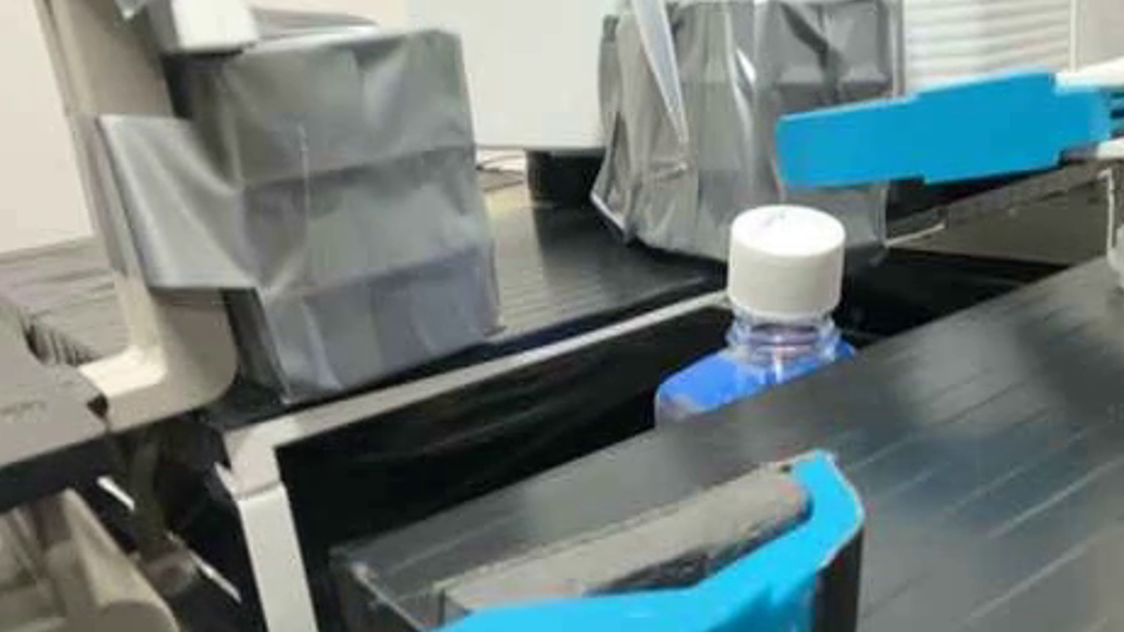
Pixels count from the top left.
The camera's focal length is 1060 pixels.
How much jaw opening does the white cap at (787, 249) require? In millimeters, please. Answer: 38 mm
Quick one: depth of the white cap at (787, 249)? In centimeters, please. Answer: 34.3 cm
